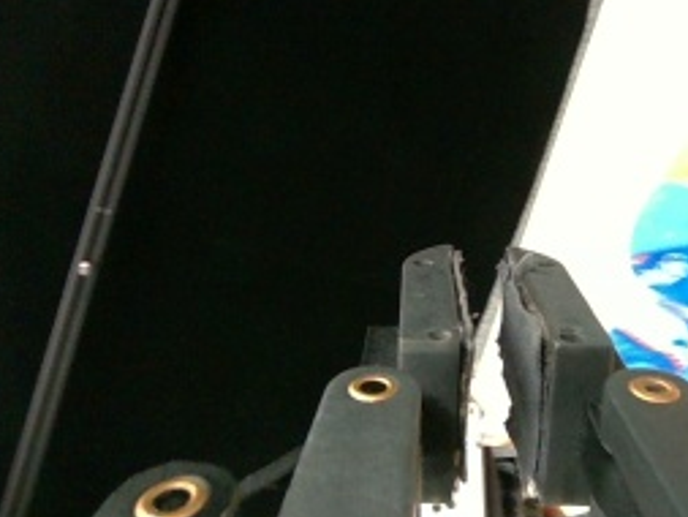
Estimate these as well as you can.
Please tell me the depth of point [477, 42] as seen from the camera.
(A) 86.2 inches
(B) 23.2 inches
(C) 44.7 inches
-> (C)
Which is farther away in this picture, point [395, 123] or point [12, 31]?
(A) point [395, 123]
(B) point [12, 31]
-> (A)
How far apart, point to point, are point [414, 61] and point [82, 281]?
(A) 75.2 inches
(B) 28.1 inches
(C) 17.2 inches
(D) 46.0 inches
-> (B)
Compute the norm of the vector from point [12, 31] to point [384, 191].
(A) 18.3 inches
(B) 26.0 inches
-> (B)
How far does point [4, 58] lie from the point of view of this shot?
(A) 24.9 inches
(B) 16.0 inches
(C) 38.9 inches
-> (C)
Give me the depth of point [82, 281].
(A) 64.9 inches
(B) 27.6 inches
(C) 42.3 inches
-> (C)
Measure the straight-line distance from point [4, 58] to point [477, 42].
(A) 150.2 inches
(B) 53.1 inches
(C) 89.4 inches
(D) 31.6 inches
-> (D)
